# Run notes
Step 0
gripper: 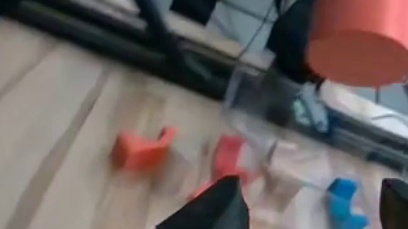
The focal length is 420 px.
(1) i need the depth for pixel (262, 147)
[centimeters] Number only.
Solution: 54.4
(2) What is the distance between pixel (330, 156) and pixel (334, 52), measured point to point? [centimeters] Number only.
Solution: 50.6
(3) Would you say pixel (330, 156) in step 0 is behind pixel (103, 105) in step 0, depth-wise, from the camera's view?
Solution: yep
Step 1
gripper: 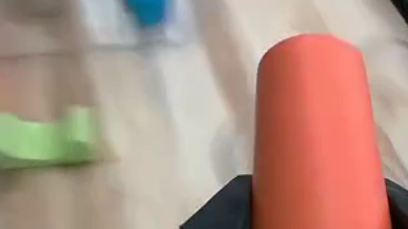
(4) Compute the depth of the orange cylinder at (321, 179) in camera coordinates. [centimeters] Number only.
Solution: 7.9
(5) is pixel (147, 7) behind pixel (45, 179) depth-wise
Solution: yep
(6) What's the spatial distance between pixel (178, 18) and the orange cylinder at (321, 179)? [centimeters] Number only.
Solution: 34.8
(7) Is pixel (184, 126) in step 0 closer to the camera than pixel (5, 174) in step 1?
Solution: nope
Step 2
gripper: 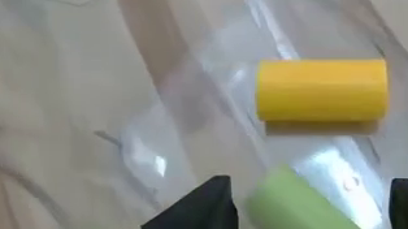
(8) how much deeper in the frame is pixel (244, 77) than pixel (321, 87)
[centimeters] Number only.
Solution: 4.7
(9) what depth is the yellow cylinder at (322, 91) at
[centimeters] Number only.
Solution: 18.9
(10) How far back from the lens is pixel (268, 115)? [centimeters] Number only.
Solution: 19.9
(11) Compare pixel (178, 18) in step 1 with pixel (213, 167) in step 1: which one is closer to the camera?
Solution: pixel (213, 167) in step 1
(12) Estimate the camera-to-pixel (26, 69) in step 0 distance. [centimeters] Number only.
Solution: 49.4
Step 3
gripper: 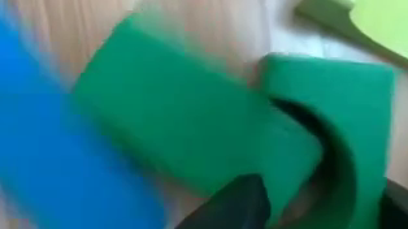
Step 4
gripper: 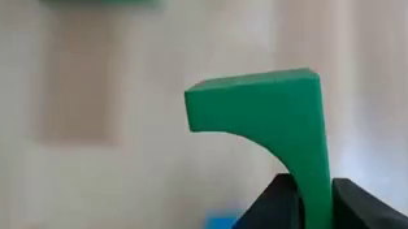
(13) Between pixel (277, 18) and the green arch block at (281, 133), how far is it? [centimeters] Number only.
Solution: 16.6
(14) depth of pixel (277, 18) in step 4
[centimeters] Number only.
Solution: 24.4
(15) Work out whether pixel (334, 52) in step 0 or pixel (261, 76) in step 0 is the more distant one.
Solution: pixel (261, 76) in step 0
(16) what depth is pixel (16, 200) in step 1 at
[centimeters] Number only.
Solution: 30.2
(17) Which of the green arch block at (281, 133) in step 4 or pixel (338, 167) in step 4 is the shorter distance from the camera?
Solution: green arch block at (281, 133) in step 4
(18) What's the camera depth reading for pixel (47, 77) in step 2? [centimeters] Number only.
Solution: 26.9
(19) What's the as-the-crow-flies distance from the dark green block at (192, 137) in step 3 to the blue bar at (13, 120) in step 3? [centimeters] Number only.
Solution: 4.1
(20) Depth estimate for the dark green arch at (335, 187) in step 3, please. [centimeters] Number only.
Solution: 10.4
